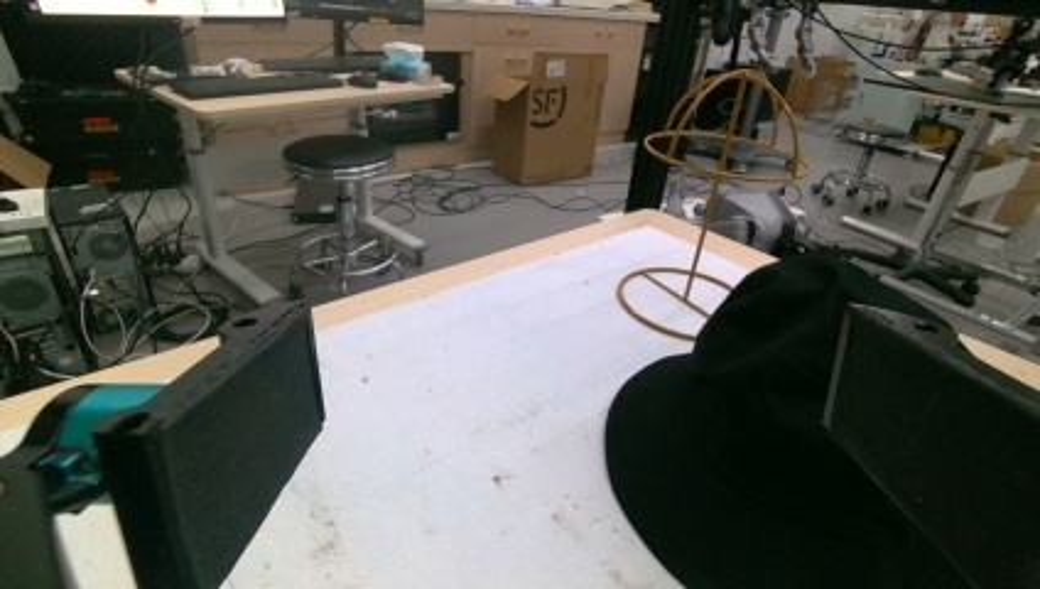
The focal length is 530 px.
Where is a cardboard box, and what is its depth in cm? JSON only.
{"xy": [548, 109], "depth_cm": 282.7}
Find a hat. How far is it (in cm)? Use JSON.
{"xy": [756, 509], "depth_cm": 35.7}
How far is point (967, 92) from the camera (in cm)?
174.3
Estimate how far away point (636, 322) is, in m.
0.582
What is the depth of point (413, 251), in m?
2.000
